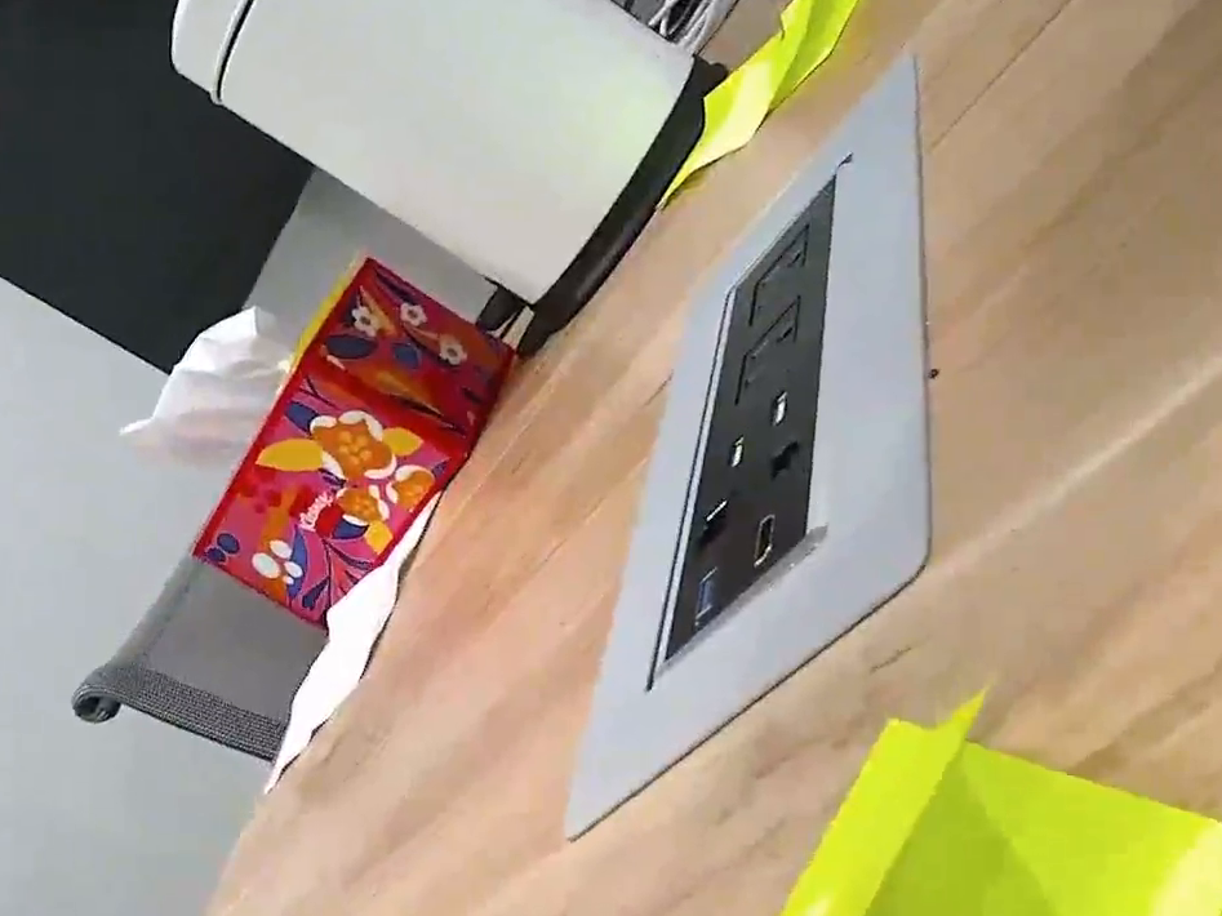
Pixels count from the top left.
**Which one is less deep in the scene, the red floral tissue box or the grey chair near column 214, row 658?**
the red floral tissue box

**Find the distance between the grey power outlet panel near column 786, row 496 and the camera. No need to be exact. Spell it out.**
two hundred eighty-seven millimetres

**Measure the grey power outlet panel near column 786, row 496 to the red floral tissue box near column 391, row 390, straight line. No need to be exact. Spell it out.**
five hundred twenty-eight millimetres

